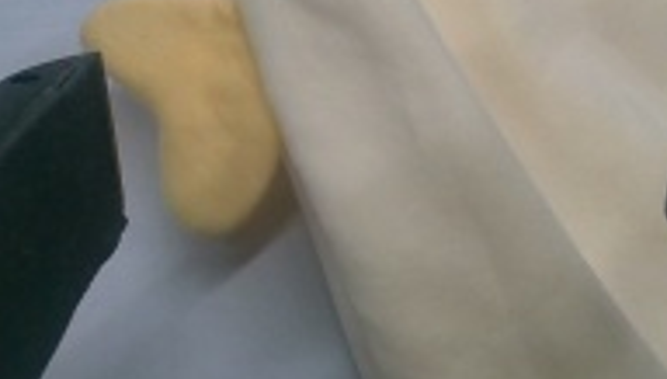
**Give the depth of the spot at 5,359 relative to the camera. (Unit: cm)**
It's 7.9cm away.

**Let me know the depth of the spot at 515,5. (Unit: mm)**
I'd say 153mm.

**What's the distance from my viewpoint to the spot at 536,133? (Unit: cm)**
About 14.3cm.

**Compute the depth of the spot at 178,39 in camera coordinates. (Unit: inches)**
About 5.1in.

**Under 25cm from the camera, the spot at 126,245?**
Yes.

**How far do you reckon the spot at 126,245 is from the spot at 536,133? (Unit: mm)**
They're about 80mm apart.

